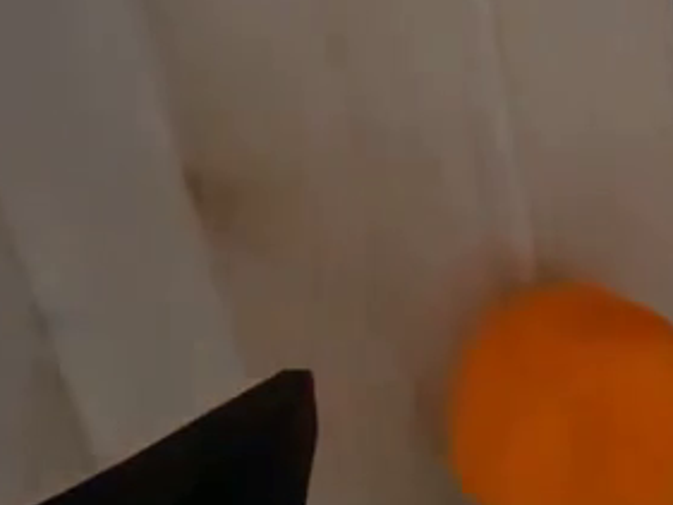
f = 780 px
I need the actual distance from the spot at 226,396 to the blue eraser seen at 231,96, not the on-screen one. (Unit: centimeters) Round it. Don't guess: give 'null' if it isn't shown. null
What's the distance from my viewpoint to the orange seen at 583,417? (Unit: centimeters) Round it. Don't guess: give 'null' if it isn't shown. approximately 21 centimetres
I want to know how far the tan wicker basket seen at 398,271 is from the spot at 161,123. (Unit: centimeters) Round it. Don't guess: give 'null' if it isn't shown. null
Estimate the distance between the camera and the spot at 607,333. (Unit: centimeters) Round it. approximately 22 centimetres
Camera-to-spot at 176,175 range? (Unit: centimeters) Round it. approximately 24 centimetres
